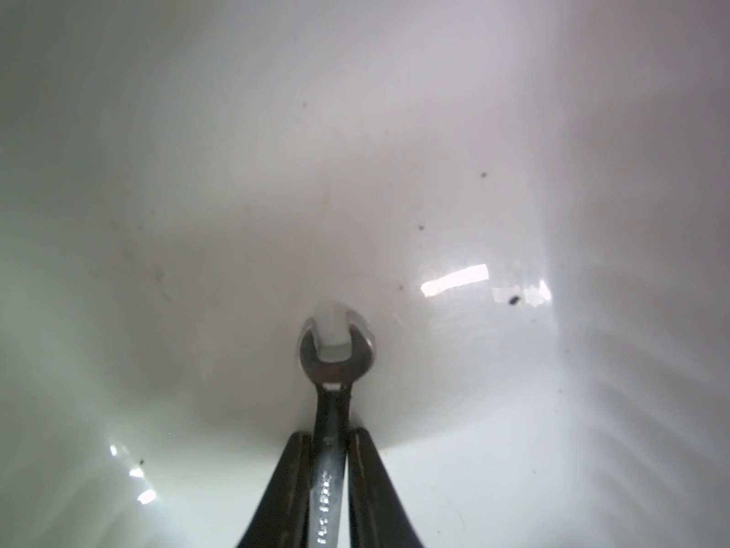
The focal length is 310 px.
How far off is the wrench @ 331,408 from whoever took this picture in m? Just the number.
Answer: 0.082
Please determine how far apart pixel 484,253 and pixel 323,294 are. (in m) Just the number.
Answer: 0.036
Is it more than 0.1 m from the camera to pixel 319,276?
Answer: No
What's the length of the vector from the wrench @ 331,408 to pixel 183,524 in m? Just the number.
Answer: 0.070
I'd like the distance from the camera to pixel 484,253. (in m) Just the number.
Answer: 0.068
what depth is pixel 174,188 at
(in m) Just the number.
Answer: 0.059
